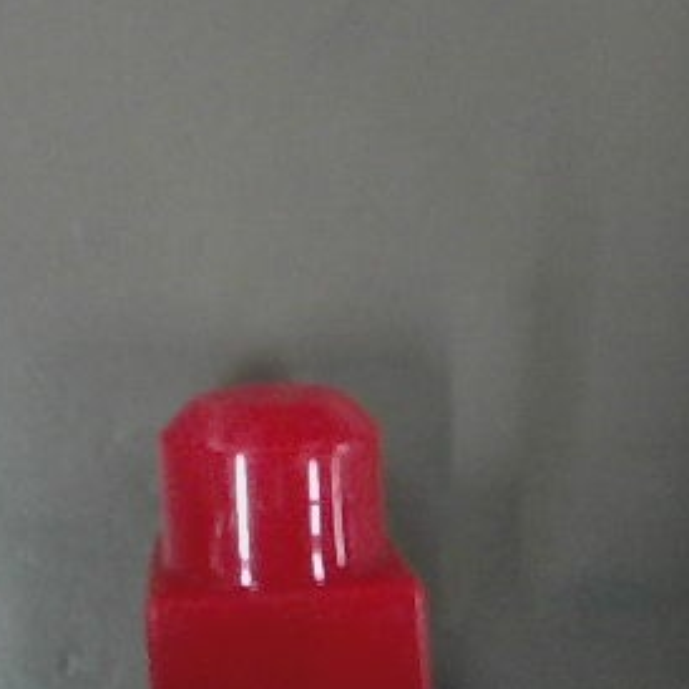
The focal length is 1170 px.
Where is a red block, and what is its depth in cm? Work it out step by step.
Position in the image: (285, 604)
Edges: (152, 656), (425, 637)
Apparent span = √((425 − 152)² + (656 − 637)²) = 274 px
Real span ≈ 3.0 cm
Depth = focal length × real span / apparent span = 1170 × 3.0 / 274 = 12.8 cm
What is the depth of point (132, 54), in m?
0.148
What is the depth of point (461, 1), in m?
0.148
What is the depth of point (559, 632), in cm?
16.1
